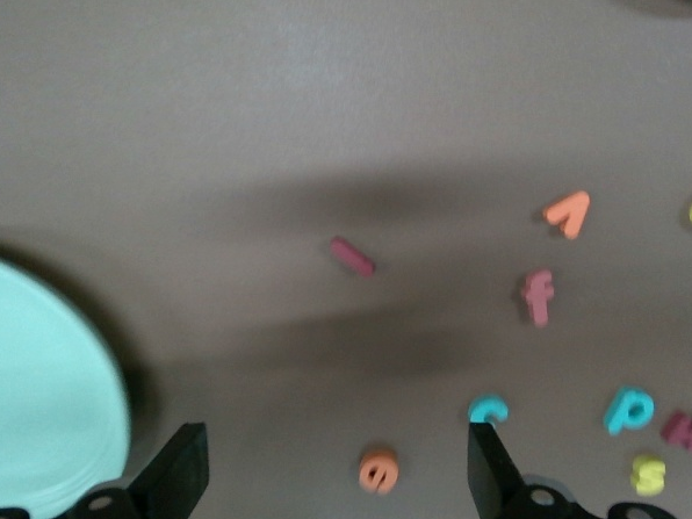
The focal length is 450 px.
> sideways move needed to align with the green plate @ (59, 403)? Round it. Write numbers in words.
Left seventeen centimetres.
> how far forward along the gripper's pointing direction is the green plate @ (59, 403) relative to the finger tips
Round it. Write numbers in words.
Ten centimetres.
